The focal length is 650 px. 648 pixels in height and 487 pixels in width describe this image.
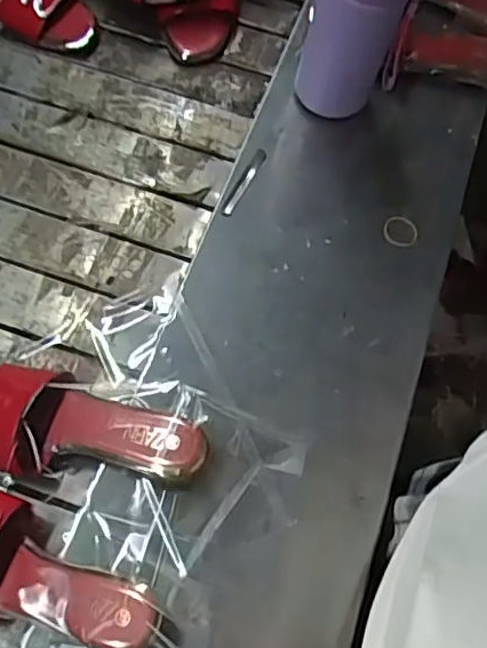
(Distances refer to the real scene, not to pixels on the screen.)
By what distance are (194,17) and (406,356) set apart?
1.546ft

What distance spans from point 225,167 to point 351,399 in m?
0.290

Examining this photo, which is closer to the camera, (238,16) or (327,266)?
(327,266)

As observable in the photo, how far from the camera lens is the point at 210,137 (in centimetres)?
73.4

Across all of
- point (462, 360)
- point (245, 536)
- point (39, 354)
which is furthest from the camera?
point (462, 360)

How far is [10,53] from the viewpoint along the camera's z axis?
762 millimetres

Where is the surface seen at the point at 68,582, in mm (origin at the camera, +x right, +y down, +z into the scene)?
(-129, 190, 466)

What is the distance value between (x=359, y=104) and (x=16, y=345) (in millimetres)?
429

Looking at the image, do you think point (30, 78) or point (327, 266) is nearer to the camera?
point (327, 266)

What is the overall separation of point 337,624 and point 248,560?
0.284 feet

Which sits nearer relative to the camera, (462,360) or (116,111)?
(116,111)

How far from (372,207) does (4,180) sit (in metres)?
0.386

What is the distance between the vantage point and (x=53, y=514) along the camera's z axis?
53.7 cm

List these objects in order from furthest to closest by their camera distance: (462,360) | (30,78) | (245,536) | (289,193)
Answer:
(462,360)
(30,78)
(289,193)
(245,536)

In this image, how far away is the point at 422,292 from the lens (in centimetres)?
65.9

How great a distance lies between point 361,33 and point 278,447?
38.8cm

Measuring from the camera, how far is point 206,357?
58.2 centimetres

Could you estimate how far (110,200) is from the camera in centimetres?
68.7

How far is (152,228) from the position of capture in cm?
67.6

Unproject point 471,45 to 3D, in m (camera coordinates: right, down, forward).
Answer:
(0.260, -0.319, 0.774)

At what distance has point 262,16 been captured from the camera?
82.7 cm

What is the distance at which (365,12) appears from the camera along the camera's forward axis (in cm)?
59.7

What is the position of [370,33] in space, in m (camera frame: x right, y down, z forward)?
(0.117, -0.267, 0.620)
